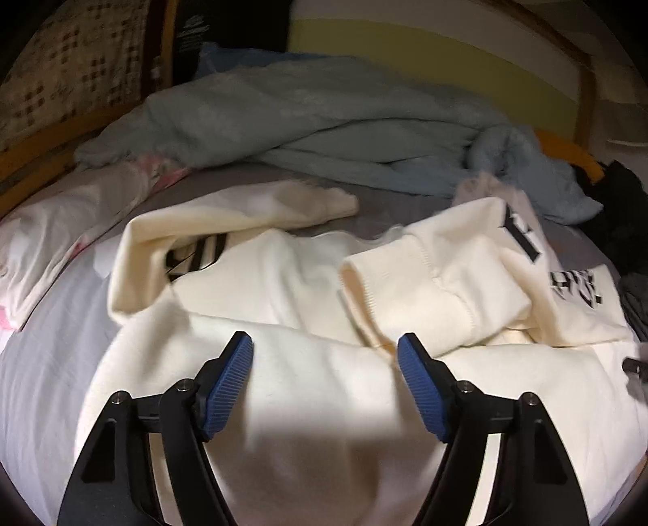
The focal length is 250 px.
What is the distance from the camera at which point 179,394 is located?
6.5 centimetres

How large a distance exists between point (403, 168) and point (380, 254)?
0.421 meters

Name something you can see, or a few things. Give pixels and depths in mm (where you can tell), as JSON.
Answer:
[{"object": "cream sweatshirt", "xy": [284, 384], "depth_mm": 109}, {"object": "pink-patterned pillow", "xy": [61, 227]}, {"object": "ribbed cuff", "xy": [365, 291], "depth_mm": 150}, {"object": "light blue blanket", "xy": [324, 121], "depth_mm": 460}]

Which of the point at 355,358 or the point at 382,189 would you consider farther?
the point at 382,189

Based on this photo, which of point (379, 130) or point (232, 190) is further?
point (379, 130)

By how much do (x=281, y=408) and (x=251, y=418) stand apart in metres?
0.015

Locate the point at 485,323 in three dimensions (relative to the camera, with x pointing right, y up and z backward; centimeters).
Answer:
(11.5, -3.7, -14.7)

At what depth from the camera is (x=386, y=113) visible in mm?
464

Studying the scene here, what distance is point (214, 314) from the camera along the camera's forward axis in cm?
18.9

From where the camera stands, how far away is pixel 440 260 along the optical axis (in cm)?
16.2

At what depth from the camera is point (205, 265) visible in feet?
0.785

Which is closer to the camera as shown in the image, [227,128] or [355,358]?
[355,358]

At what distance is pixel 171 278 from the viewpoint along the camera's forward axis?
0.222 meters

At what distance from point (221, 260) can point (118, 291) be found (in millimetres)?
115

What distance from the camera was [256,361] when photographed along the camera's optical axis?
0.380 ft

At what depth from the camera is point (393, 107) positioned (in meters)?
0.457

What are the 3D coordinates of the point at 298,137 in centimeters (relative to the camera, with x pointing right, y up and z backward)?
(-5.0, 28.9, -48.3)

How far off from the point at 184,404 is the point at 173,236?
18.6 cm
